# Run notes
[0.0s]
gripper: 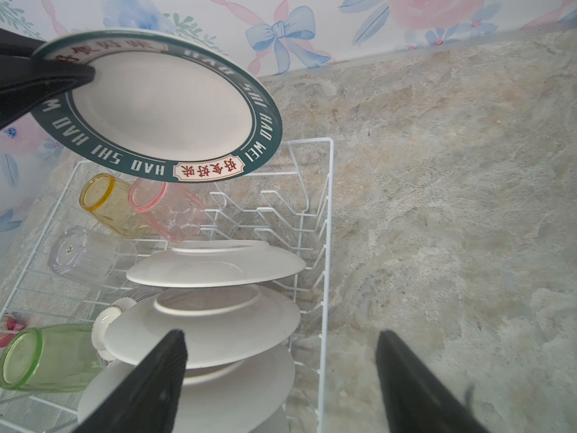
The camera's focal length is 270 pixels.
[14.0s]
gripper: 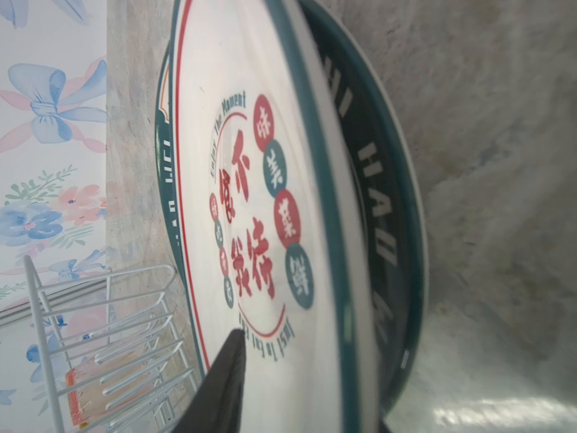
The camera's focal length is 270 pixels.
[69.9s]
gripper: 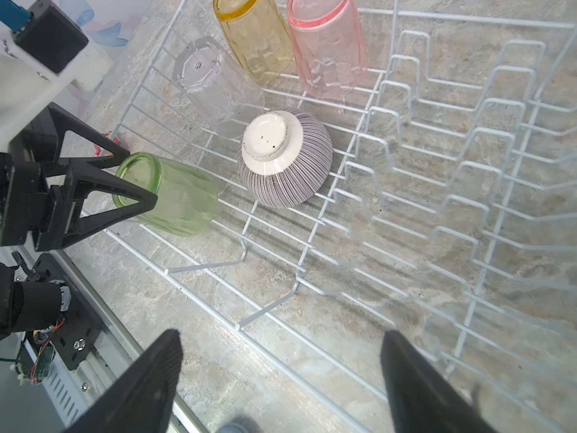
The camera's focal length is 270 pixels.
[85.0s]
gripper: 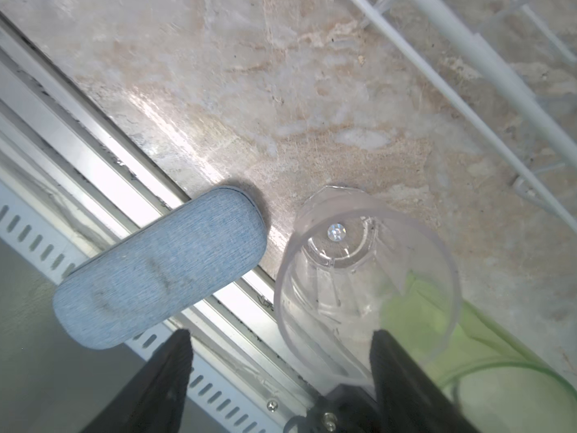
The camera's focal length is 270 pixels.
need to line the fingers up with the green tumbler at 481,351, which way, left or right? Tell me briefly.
Right, no doubt.
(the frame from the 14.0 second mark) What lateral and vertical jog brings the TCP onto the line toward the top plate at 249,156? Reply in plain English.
Needs 1.2 cm to the left and 4.5 cm up to point at the top plate at 249,156.
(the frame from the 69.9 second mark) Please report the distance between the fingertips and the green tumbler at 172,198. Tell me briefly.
Approximately 22.6 cm.
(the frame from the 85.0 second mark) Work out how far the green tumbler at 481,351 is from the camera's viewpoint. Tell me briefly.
About 13.4 cm from the camera.
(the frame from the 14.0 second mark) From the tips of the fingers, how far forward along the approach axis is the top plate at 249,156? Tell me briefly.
5.1 cm or so.
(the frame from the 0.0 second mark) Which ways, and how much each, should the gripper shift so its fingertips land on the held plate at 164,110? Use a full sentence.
You'd move 9.9 cm to the left, 3.7 cm up and 18.3 cm forward.
